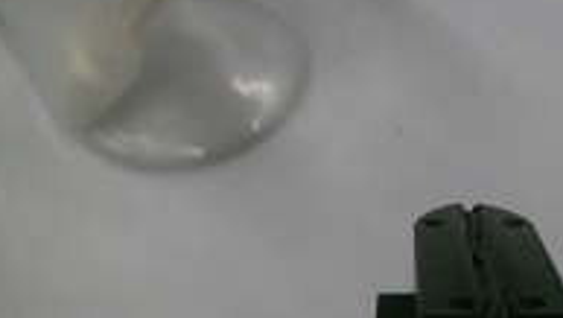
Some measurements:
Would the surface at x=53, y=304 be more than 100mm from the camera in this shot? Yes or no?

yes

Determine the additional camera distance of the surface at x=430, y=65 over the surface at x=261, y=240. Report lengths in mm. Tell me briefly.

I'd say 28mm.

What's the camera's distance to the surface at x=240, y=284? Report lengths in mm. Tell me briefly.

Its depth is about 165mm.

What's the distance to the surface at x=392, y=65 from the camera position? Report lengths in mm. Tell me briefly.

The camera is 201mm from the surface at x=392, y=65.

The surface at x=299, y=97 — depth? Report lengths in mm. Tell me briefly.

That's 198mm.

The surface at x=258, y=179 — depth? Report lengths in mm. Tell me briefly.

About 183mm.

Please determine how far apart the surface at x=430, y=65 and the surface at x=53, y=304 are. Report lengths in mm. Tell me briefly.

Estimated: 126mm.

